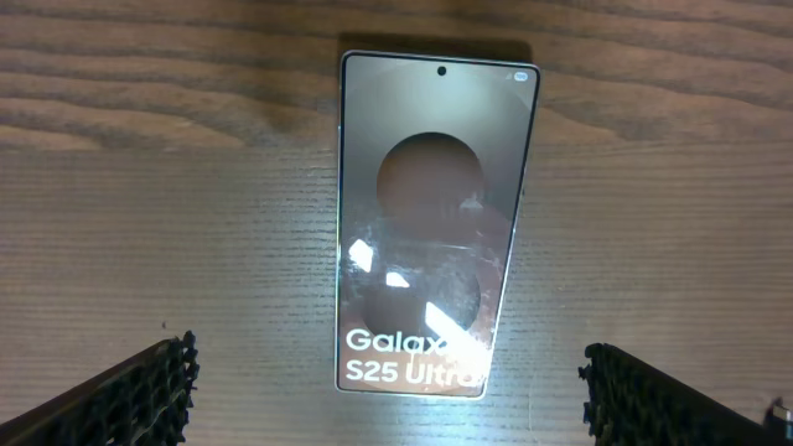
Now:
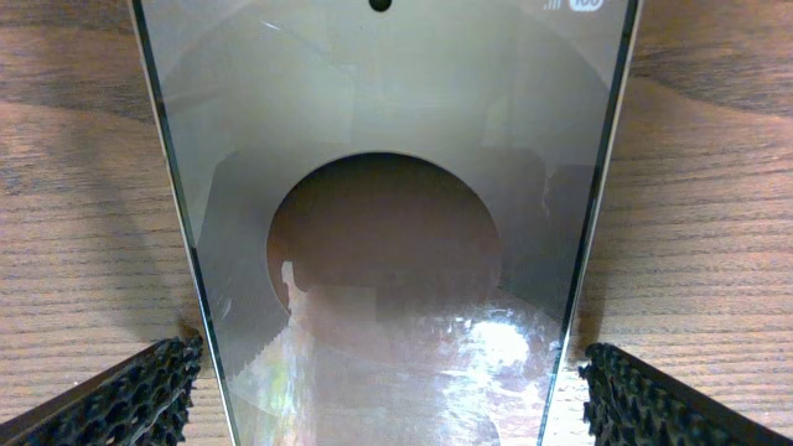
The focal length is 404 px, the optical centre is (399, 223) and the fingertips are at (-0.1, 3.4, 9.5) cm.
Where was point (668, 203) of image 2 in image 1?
[561, 168]
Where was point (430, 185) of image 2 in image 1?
[454, 147]
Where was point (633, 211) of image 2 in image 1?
[545, 171]
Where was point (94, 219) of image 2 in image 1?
[286, 161]
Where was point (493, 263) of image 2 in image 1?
[480, 188]
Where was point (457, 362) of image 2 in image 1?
[461, 241]
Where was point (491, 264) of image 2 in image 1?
[479, 188]
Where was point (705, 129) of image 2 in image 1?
[576, 133]
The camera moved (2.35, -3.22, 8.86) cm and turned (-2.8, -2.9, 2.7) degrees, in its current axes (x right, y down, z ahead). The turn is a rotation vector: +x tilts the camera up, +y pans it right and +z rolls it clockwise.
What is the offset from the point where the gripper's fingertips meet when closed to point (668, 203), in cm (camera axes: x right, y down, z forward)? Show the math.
Match in image 1: (561, 168)
Lens distortion: small
With the camera's turn undone = (561, 168) rotated by (2.8, 2.9, -2.7) degrees = (583, 138)
Parallax in x = 583 - 668 = -85 px
Pixels from centre = 583 - 399 = 184 px
Depth = (focal length * move right - pixels from centre * move ahead) / parallax = (404 * 2.35 - 184 * 8.86) / (-85) = (949.4 - 1630.24) / (-85) = -680.84 / (-85) = 8.0 cm
Right of the camera = (x - centre x) * depth / focal length = (668 - 399) * 8.0 / 404 = 5.3 cm
Down from the camera = (y - centre y) * depth / focal length = (203 - 223) * 8.0 / 404 = -0.4 cm
Offset = (right, down, depth) - fingertips = (5.3, -0.4, 8.0) - (-0.1, 3.4, 9.5) = (5.4, -3.8, -1.5) cm
Between the fingers? no
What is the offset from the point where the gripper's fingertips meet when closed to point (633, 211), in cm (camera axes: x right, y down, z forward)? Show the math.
Match in image 1: (545, 171)
Lens distortion: small
With the camera's turn undone = (545, 171) rotated by (2.8, 2.9, -2.7) degrees = (567, 142)
Parallax in y = 142 - 211 = -69 px
Pixels from centre = 142 - 223 = -81 px
Depth = (focal length * move down - pixels from centre * move ahead) / parallax = (404 * (-3.22) - (-81) * 8.86) / (-69) = (-1300.88 - (-717.66)) / (-69) = -583.22 / (-69) = 8.5 cm
Right of the camera = (x - centre x) * depth / focal length = (633 - 399) * 8.5 / 404 = 4.9 cm
Down from the camera = (y - centre y) * depth / focal length = (211 - 223) * 8.5 / 404 = -0.3 cm
Offset = (right, down, depth) - fingertips = (4.9, -0.3, 8.5) - (-0.1, 3.4, 9.5) = (5.0, -3.7, -1.0) cm
Between the fingers? no
